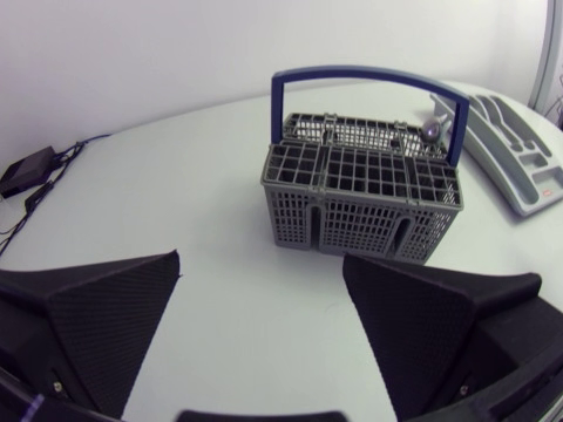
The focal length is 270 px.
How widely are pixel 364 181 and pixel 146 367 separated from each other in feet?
1.086

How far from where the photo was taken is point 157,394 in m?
0.231

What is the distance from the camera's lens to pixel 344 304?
30.0 cm

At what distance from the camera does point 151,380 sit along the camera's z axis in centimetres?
24.3

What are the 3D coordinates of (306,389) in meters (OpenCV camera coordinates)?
(0.030, 0.192, 0.238)

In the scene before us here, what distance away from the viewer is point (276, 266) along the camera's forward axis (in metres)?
0.342

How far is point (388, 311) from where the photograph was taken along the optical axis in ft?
0.245

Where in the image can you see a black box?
[26, 170]

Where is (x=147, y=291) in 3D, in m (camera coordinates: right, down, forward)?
(-0.043, 0.027, 0.076)

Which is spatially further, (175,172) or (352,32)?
(352,32)

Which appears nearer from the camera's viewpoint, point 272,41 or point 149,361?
point 149,361

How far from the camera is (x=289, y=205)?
0.295 metres

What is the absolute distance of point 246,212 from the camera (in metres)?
0.405

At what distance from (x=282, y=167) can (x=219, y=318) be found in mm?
193

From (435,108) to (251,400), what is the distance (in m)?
0.659

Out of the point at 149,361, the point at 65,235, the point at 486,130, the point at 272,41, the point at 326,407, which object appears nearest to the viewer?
the point at 326,407

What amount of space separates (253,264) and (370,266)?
27.2 centimetres

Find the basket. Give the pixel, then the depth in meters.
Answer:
(366,199), 0.247 meters

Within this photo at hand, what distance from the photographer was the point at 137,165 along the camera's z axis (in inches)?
20.24
